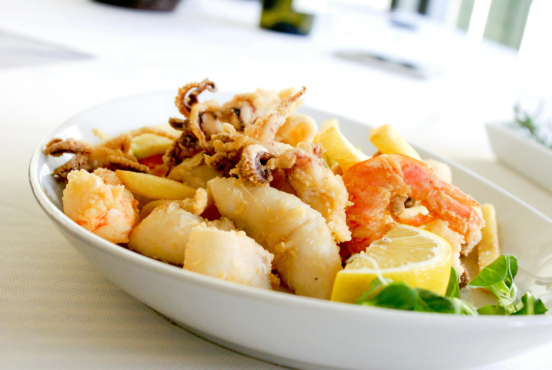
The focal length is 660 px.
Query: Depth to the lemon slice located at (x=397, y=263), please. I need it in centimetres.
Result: 30.0 centimetres
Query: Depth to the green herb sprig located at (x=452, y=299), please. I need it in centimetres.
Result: 28.5 centimetres
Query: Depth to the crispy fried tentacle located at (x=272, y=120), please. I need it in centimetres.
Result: 34.3 centimetres
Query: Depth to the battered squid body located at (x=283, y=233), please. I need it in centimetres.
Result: 32.3 centimetres
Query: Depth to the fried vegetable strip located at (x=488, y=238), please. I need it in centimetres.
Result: 40.5 centimetres
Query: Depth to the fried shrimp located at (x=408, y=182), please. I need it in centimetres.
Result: 35.5 centimetres
